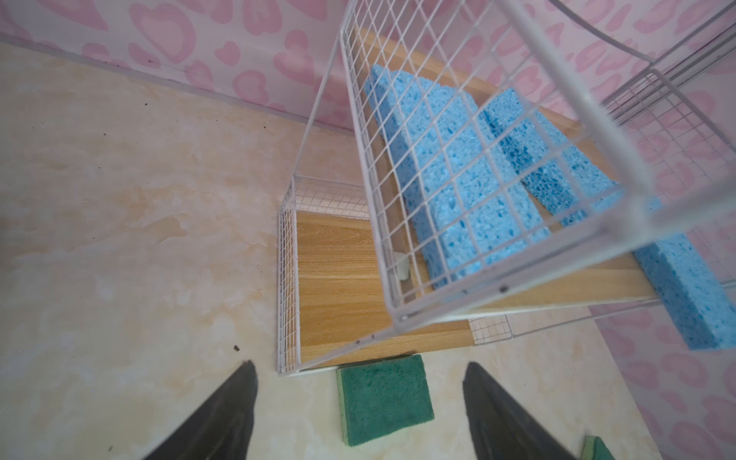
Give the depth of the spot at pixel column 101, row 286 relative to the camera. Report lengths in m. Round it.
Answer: The spot at pixel column 101, row 286 sits 0.25 meters from the camera.
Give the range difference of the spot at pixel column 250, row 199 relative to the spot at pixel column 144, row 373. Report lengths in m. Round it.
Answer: The spot at pixel column 250, row 199 is farther from the camera than the spot at pixel column 144, row 373 by 0.12 meters.
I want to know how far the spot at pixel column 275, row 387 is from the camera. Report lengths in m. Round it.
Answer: As far as I can tell, the spot at pixel column 275, row 387 is 0.28 meters from the camera.
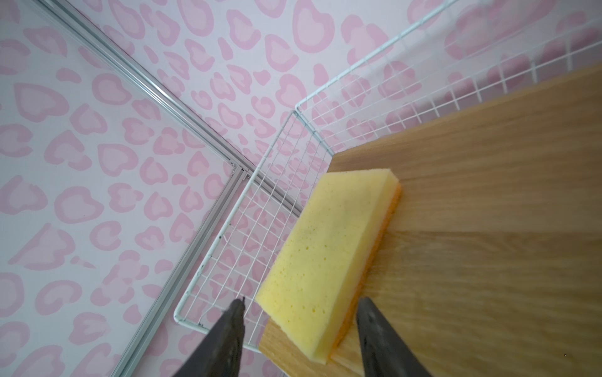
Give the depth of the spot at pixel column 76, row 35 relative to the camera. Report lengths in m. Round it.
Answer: The spot at pixel column 76, row 35 sits 0.46 meters from the camera.
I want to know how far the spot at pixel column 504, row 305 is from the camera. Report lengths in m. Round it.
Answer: As far as I can tell, the spot at pixel column 504, row 305 is 0.08 meters from the camera.
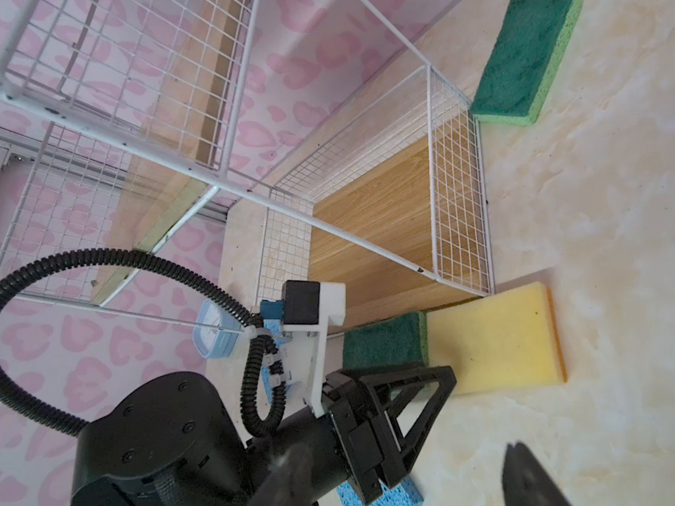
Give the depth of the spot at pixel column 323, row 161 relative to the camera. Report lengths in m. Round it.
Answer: The spot at pixel column 323, row 161 sits 0.64 meters from the camera.
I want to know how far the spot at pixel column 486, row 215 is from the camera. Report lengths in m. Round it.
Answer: As far as I can tell, the spot at pixel column 486, row 215 is 0.35 meters from the camera.
